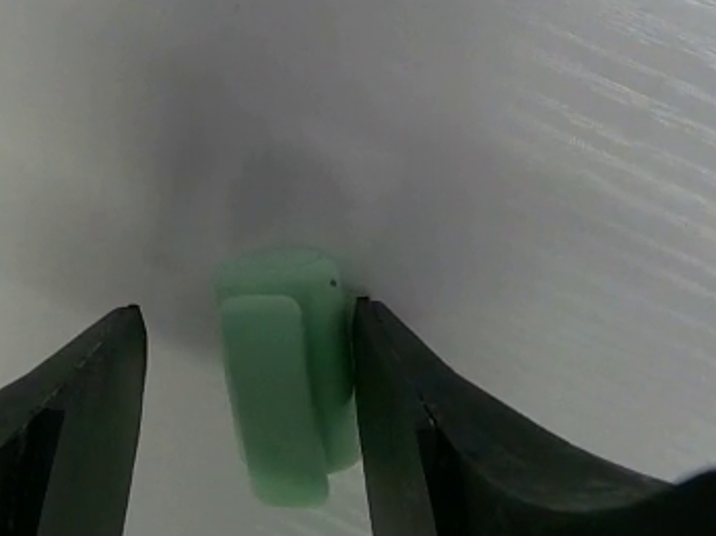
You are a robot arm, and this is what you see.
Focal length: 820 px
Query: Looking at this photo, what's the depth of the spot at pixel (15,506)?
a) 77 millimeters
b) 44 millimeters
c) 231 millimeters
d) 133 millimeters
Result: a)
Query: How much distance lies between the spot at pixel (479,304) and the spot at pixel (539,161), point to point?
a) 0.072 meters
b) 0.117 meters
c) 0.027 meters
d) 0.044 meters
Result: c)
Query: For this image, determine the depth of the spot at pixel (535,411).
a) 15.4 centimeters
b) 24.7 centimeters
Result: a)
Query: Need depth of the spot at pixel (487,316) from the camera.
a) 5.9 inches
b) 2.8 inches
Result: a)
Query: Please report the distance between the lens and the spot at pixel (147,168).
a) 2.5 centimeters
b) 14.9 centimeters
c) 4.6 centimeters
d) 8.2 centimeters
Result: b)
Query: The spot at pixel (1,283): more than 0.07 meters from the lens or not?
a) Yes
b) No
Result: a)
